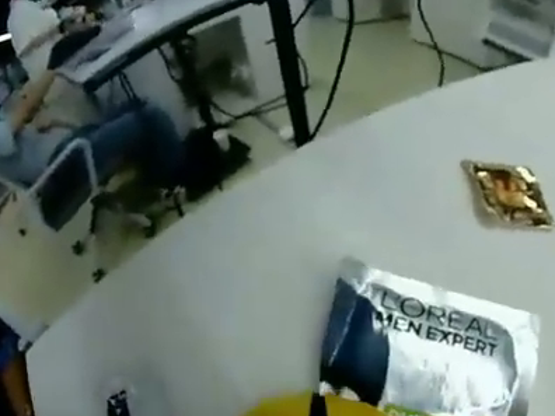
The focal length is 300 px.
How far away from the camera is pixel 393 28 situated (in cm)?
252.2

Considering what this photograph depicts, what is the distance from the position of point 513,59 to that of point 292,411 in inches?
73.87

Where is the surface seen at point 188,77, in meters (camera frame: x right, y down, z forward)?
(-0.428, -0.619, 1.258)

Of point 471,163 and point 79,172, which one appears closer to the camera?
point 471,163

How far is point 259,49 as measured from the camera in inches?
58.22

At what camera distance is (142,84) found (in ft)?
4.02

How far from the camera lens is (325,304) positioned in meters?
0.15

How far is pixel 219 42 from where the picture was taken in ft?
4.68

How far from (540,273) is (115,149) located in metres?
1.21

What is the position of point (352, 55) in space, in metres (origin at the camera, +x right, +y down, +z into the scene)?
(0.538, -1.241, 2.094)

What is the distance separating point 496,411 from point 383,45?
107.01 inches

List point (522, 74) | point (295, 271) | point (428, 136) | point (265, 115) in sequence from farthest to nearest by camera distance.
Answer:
point (265, 115) → point (522, 74) → point (428, 136) → point (295, 271)

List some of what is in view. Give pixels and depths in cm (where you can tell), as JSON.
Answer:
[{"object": "seated person", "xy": [37, 118]}, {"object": "gold packet", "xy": [508, 192], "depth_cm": 16.4}]

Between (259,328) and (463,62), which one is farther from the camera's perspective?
(463,62)

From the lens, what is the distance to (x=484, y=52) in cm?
157.9

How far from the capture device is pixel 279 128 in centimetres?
154.5

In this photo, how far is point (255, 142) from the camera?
4.917 ft

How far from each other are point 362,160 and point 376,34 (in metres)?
2.90
